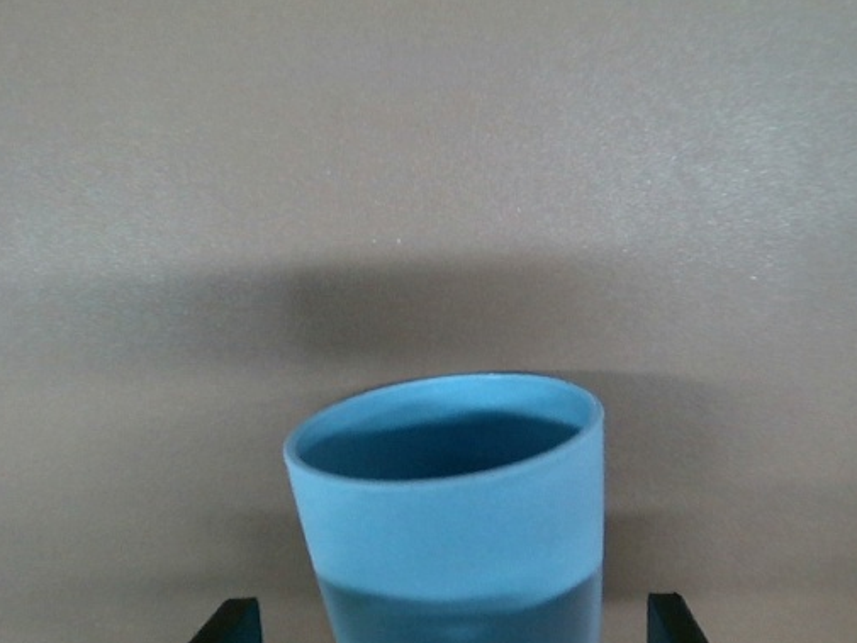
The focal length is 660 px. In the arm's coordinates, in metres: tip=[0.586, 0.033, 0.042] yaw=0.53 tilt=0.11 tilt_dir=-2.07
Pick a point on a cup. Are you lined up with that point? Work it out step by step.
Cup: at (453, 521)
Spot straight below the gripper: (456, 611)
Offset right in the image: about 0.004 m
Offset up in the image: about 0.035 m
Image right, in the arm's axes = (cos(yaw), sin(yaw)) = (cos(0.53), sin(0.53)) = (0.863, 0.506)
Image up, in the arm's axes = (-sin(yaw), cos(yaw)) = (-0.506, 0.863)
Move = offset right * image right + offset up * image up = 0.004 * (0.863, 0.506) + 0.035 * (-0.506, 0.863) = (-0.014, 0.032) m
New position = tip + move = (0.586, 0.033) + (-0.014, 0.032) = (0.572, 0.065) m
Length of the move = sqrt((-0.014)^2 + 0.032^2) = 0.035 m
Lined up (within 0.02 m)? 0.035 >= 0.02, so no
